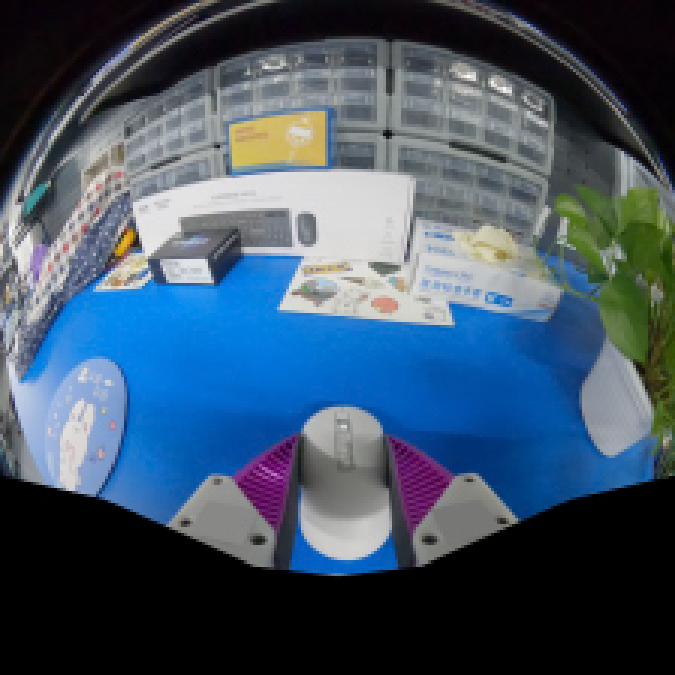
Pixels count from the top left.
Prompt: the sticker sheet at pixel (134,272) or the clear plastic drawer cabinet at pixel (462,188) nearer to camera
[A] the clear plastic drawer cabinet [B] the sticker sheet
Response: [A] the clear plastic drawer cabinet

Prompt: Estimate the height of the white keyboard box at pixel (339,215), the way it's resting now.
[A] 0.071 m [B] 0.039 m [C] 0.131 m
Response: [C] 0.131 m

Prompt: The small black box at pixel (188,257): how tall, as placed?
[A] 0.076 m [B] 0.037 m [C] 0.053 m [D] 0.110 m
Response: [C] 0.053 m

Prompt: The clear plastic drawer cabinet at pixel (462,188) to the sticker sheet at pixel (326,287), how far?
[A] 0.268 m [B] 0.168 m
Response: [A] 0.268 m

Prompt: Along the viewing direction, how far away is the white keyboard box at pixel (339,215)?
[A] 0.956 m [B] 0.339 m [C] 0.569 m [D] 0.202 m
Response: [B] 0.339 m

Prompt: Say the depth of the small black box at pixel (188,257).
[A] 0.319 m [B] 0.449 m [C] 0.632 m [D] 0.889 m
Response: [A] 0.319 m

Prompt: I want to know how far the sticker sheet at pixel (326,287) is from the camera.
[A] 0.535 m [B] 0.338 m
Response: [B] 0.338 m

